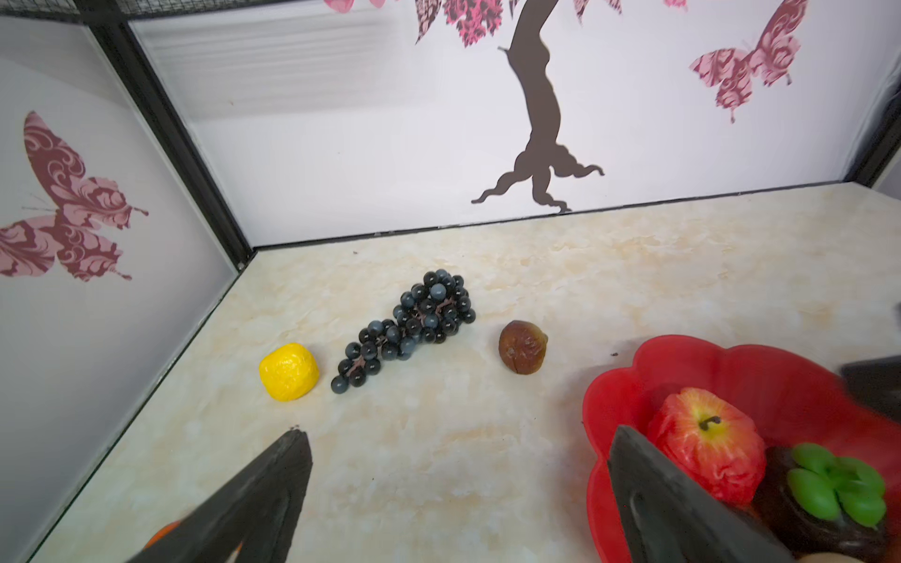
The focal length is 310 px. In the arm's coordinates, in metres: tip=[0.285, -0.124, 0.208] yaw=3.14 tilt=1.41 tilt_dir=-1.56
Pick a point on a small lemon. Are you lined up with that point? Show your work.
Small lemon: pixel (289, 372)
Spot straight below the gripper: below the image
Gap right in the image: about -0.180 m
Gap up in the image: about 0.153 m
Image right, in the arm's axes = (cos(yaw), sin(yaw)) = (cos(3.14), sin(3.14)) = (-1.000, 0.002)
Image up, in the arm's axes = (-sin(yaw), cos(yaw)) = (-0.002, -1.000)
Move = gap right * image right + gap up * image up = -0.180 * (-1.000, 0.002) + 0.153 * (-0.002, -1.000) = (0.180, -0.153) m
Target = tip + move = (0.285, -0.124) + (0.180, -0.153) = (0.465, -0.277) m
Distance to move = sqrt(0.180^2 + (-0.153)^2) = 0.236 m
Lined up (within 0.02 m)? 0.236 >= 0.02, so no
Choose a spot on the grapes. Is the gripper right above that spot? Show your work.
Grapes: pixel (414, 322)
Spot straight below the gripper: below the image
Gap right in the image: about -0.057 m
Gap up in the image: about 0.204 m
Image right, in the arm's axes = (cos(yaw), sin(yaw)) = (cos(3.14), sin(3.14)) = (-1.000, 0.002)
Image up, in the arm's axes = (-sin(yaw), cos(yaw)) = (-0.002, -1.000)
Move = gap right * image right + gap up * image up = -0.057 * (-1.000, 0.002) + 0.204 * (-0.002, -1.000) = (0.057, -0.204) m
Target = tip + move = (0.285, -0.124) + (0.057, -0.204) = (0.342, -0.328) m
Distance to move = sqrt(0.057^2 + (-0.204)^2) = 0.212 m
Lined up (within 0.02 m)? 0.212 >= 0.02, so no
